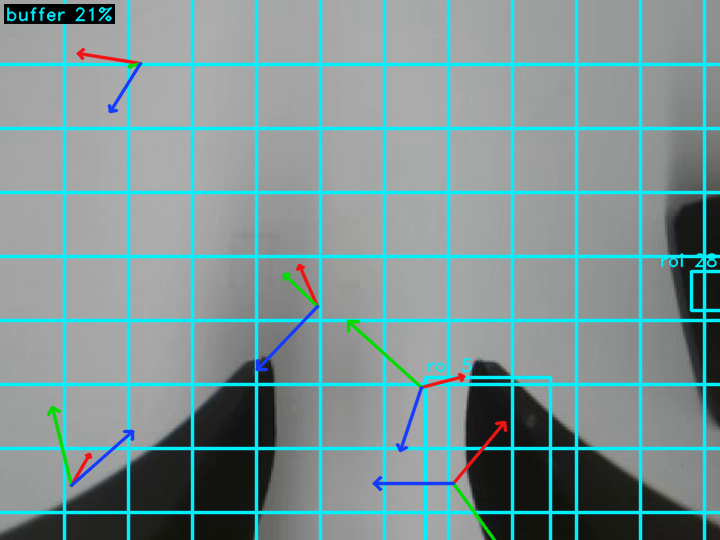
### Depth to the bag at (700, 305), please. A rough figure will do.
0.33 metres

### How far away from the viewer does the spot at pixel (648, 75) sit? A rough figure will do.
0.39 metres

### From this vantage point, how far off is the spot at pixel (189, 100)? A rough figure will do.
0.37 metres

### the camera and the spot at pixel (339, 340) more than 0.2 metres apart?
yes

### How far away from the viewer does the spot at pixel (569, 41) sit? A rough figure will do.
0.39 metres

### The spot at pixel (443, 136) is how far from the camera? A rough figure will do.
0.37 metres

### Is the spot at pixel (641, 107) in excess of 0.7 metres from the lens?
no

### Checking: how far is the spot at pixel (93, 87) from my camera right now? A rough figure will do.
0.37 metres

